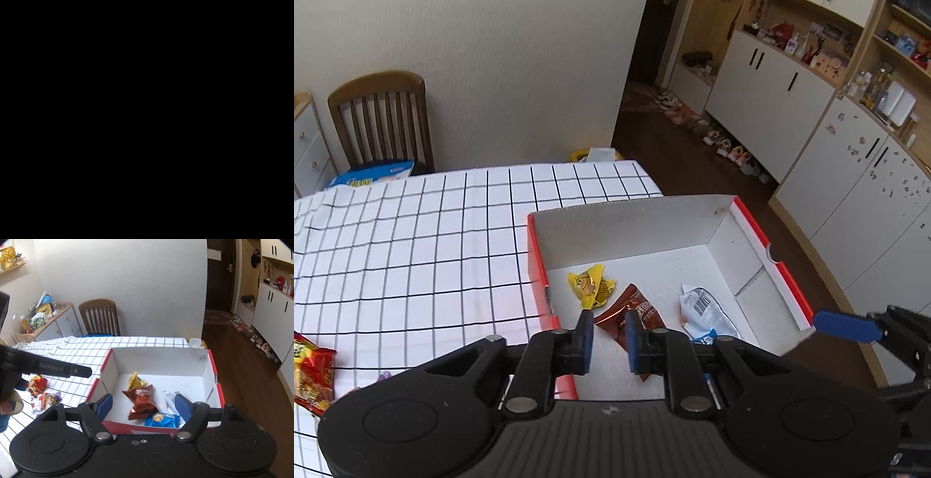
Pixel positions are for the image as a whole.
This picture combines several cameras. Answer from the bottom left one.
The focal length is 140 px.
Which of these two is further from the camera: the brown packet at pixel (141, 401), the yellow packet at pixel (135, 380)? the yellow packet
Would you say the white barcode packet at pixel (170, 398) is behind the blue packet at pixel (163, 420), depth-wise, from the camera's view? yes
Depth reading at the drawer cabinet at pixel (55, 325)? approximately 974 mm
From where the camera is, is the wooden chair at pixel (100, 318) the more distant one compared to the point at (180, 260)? yes
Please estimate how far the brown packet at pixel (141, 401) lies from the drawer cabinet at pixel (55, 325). approximately 1097 mm
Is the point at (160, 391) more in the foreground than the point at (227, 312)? yes
